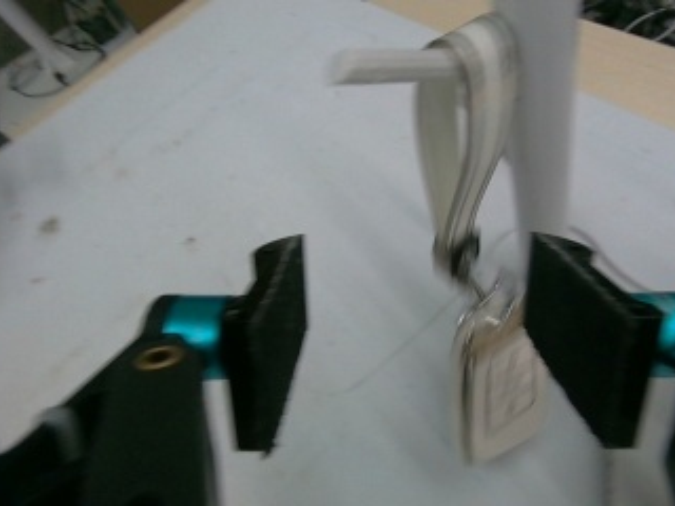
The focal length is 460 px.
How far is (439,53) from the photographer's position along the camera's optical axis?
0.10m

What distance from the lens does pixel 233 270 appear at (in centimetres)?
29.9

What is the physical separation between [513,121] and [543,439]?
0.13m

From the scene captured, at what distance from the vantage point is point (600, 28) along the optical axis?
320 millimetres

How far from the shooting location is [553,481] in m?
0.18

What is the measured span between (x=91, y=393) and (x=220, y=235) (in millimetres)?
257

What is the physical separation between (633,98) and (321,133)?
208mm

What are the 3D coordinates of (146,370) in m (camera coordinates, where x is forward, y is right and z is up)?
(0.067, -0.027, -0.017)

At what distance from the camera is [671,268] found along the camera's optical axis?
0.655 feet

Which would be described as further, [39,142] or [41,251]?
[39,142]

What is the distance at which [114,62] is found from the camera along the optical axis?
54.4 cm

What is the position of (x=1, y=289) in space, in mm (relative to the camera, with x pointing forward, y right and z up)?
(377, -264, -29)

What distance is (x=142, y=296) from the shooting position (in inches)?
12.46

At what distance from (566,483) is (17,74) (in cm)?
257.2

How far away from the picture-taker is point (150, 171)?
1.282 feet

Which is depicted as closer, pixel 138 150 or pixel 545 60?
pixel 545 60

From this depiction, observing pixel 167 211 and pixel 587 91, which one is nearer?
pixel 587 91
